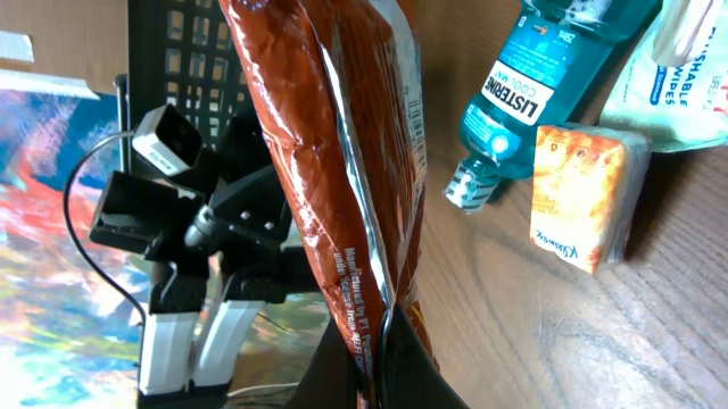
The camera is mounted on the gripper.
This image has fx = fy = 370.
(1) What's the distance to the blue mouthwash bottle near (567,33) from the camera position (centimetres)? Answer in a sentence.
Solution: The camera is separated from the blue mouthwash bottle near (567,33) by 20.5 cm.
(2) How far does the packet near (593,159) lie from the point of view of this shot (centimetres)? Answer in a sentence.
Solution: The range from the camera to the packet near (593,159) is 17.9 cm.
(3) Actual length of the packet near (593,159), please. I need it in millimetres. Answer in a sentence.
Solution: Based on the photo, the length of the packet near (593,159) is estimated at 74 mm.
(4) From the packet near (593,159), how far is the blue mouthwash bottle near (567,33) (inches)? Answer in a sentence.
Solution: Taking depth into account, the packet near (593,159) and the blue mouthwash bottle near (567,33) are 3.1 in apart.
